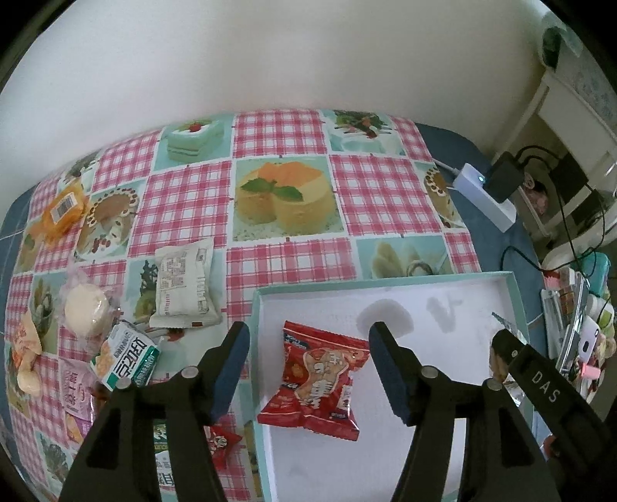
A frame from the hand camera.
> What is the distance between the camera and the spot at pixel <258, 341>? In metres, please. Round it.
0.18 m
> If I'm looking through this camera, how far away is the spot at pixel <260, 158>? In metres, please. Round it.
0.27 m
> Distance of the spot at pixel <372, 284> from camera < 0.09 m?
no
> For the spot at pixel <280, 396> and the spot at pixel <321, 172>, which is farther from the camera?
the spot at pixel <321, 172>
